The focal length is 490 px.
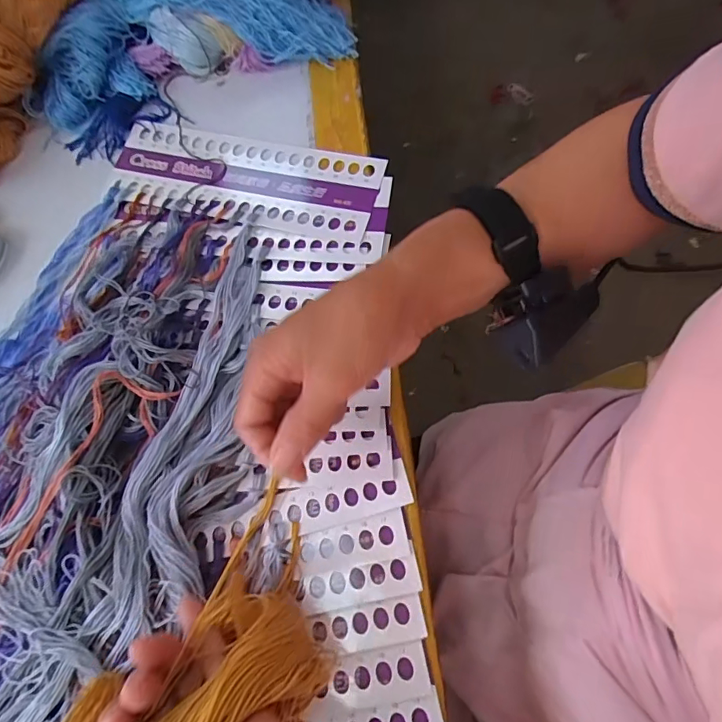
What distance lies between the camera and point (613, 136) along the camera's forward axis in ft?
0.953

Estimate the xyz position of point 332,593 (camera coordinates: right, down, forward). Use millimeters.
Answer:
(-19, 150, 314)

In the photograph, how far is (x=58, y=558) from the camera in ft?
1.009

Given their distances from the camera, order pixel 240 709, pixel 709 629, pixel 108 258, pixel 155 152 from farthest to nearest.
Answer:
pixel 155 152 → pixel 108 258 → pixel 240 709 → pixel 709 629

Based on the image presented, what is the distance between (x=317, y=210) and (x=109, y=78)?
0.811 ft

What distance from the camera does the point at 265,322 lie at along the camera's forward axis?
1.232 ft

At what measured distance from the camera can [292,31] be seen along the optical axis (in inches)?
17.15

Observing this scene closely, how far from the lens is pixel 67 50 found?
445 millimetres

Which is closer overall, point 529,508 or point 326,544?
point 326,544

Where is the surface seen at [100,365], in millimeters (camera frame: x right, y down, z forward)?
(-191, 3, 357)

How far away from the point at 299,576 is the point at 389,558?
0.060 meters

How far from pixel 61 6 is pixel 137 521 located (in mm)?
453

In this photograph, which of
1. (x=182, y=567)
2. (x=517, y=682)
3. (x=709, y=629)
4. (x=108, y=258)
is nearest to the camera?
(x=709, y=629)

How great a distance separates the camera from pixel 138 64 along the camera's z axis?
0.460 meters

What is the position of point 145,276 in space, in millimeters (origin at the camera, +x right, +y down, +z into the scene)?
(-172, -67, 388)

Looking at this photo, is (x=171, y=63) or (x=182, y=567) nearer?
(x=182, y=567)

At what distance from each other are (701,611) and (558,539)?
0.473 feet

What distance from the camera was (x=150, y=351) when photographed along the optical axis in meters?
0.354

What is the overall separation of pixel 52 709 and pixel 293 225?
35.9cm

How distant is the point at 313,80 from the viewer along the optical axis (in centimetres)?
45.0

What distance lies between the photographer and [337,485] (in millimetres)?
333

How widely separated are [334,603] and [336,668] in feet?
0.119
